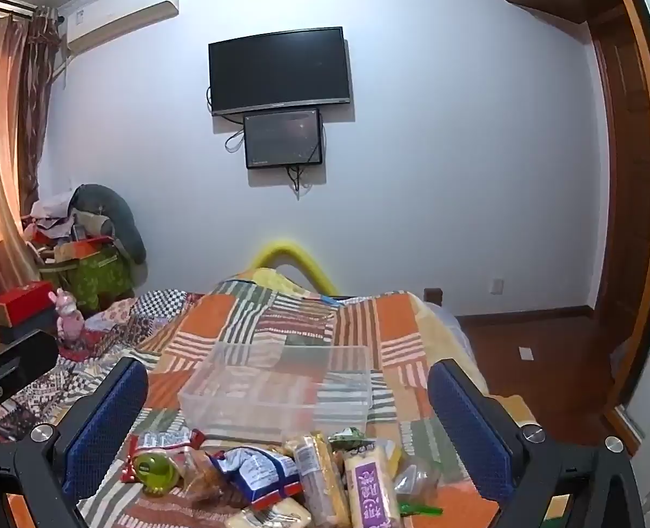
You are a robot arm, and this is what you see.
Prompt: Check whether point column 309, row 0 lies at a greater depth than point column 107, row 318.
Response: Yes

Prompt: Depth-wise, which is further back, point column 411, row 398 or point column 340, row 85?
Response: Point column 340, row 85

Prompt: Estimate the distance between the camera and point column 129, row 513. [millimetres]
Response: 252 mm

